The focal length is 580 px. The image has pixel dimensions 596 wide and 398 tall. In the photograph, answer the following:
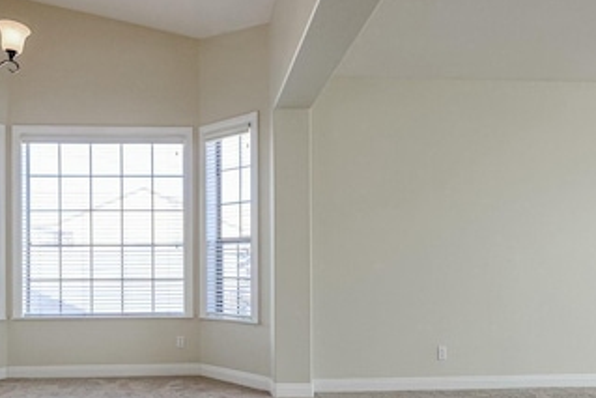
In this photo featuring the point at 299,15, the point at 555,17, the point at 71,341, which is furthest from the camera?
the point at 71,341

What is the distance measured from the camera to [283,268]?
15.8 feet

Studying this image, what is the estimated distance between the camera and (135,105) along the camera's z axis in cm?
556

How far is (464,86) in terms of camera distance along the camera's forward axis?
5589 mm

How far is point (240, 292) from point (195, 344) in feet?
2.46

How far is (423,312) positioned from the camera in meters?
5.25

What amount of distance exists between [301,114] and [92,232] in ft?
7.49

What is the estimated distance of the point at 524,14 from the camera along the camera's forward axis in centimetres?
433

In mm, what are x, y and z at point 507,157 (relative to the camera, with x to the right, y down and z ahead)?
(1866, -338, 5568)

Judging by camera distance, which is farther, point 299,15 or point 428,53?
point 428,53

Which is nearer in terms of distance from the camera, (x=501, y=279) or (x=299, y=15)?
(x=299, y=15)

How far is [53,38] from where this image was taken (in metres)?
5.41

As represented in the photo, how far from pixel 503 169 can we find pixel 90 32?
4.03 metres

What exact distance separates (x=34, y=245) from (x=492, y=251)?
13.9 ft

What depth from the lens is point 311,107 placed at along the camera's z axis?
495 centimetres

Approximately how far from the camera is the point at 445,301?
5304mm

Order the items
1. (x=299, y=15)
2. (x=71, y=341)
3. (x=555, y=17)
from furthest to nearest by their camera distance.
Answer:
(x=71, y=341), (x=555, y=17), (x=299, y=15)

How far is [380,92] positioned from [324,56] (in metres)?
1.87

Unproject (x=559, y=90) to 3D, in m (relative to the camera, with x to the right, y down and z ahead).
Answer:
(2.34, -0.94, 5.72)

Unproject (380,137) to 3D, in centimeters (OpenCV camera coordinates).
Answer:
(71, -52, 540)

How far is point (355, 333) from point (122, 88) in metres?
3.17

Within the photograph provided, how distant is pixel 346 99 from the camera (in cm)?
539

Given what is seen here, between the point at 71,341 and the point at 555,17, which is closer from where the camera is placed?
the point at 555,17
